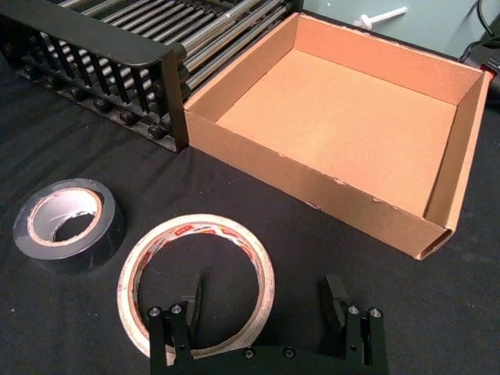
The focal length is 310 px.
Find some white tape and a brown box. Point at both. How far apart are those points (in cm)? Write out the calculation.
White tape: at (180, 226), depth ≈ 20.7 cm
Brown box: at (351, 120), depth ≈ 29.0 cm
Difference across the image ≈ 16.9 cm
Depth difference = 29.0 - 20.7 = 8.3 cm
Straight-line distance = √(difference across the image² + depth difference²) = √(16.9² + 8.3²) = 18.8 cm
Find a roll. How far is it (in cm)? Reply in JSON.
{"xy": [73, 198], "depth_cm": 20.5}
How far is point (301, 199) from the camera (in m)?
0.231
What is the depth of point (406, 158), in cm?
26.2
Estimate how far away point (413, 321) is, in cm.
18.2
